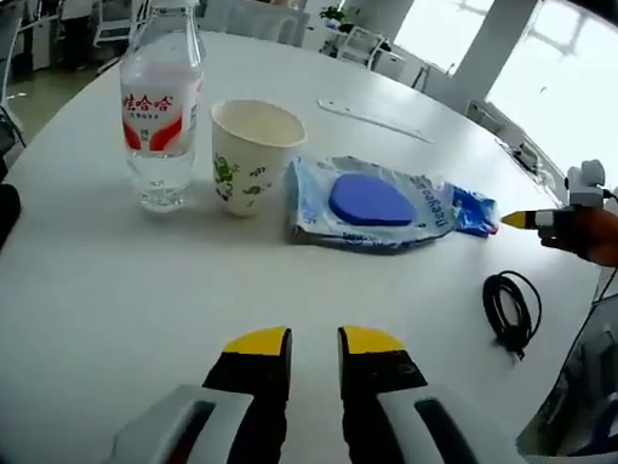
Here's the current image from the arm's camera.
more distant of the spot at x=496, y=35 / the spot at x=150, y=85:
The spot at x=496, y=35.
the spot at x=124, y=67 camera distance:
4 in.
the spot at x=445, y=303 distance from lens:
9 in.
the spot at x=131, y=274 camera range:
6 in.
